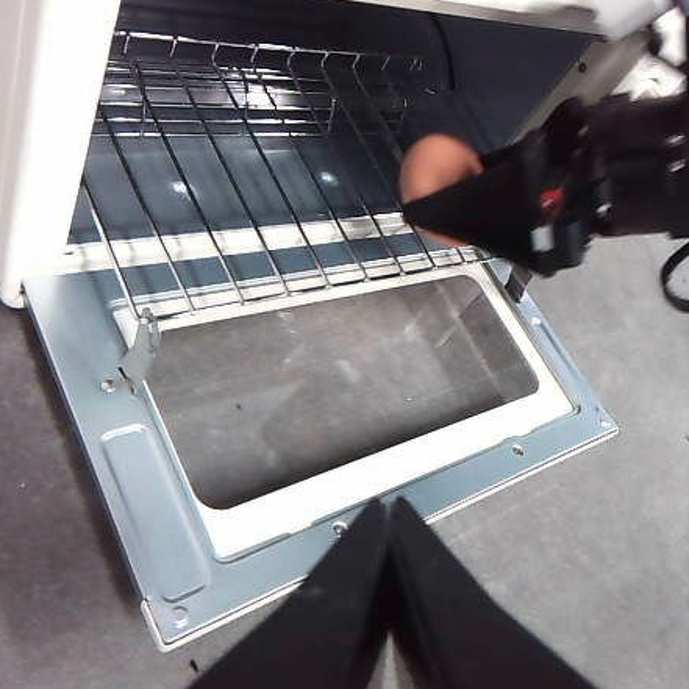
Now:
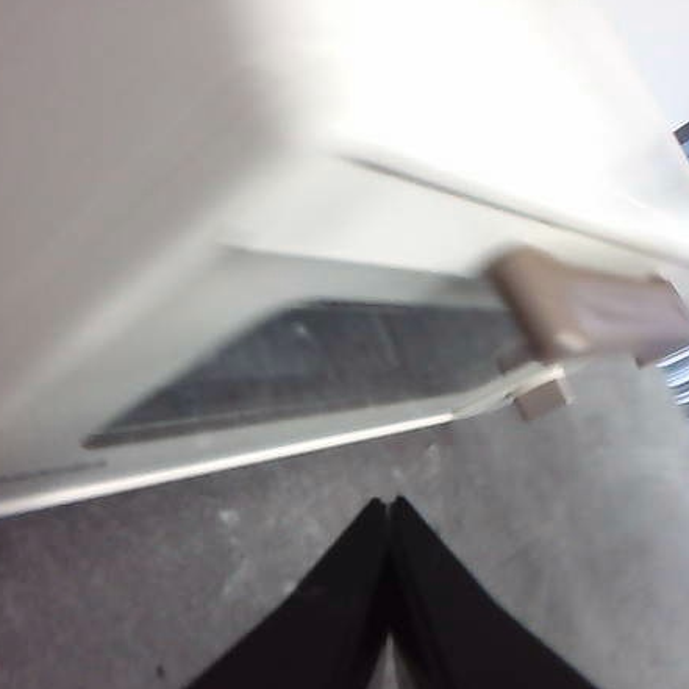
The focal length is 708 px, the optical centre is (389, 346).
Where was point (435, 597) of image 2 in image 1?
on the gripper
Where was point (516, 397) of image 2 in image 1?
hidden
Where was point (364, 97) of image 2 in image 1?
out of view
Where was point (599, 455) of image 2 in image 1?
out of view
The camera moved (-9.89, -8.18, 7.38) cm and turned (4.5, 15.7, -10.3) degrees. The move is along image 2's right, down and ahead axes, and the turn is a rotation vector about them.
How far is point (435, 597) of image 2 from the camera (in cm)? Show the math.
Same point in image 1: it moves with the camera, so can't triangulate
Depth by eye: about 8.5 cm
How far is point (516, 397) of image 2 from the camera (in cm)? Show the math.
Same point in image 1: hidden, so can't triangulate
Depth by eye: about 42.6 cm
